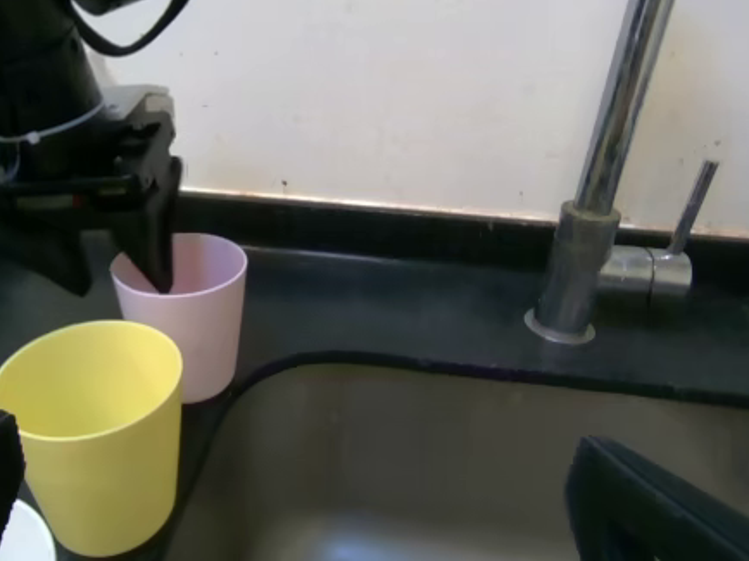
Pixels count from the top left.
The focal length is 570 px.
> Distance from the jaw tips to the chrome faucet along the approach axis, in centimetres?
25.7 cm
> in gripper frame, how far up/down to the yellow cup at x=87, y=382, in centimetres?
Down 10.3 cm
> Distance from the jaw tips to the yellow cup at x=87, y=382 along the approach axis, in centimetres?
13.6 cm
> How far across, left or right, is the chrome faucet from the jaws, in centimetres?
Right 18.7 cm
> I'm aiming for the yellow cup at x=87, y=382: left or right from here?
Left
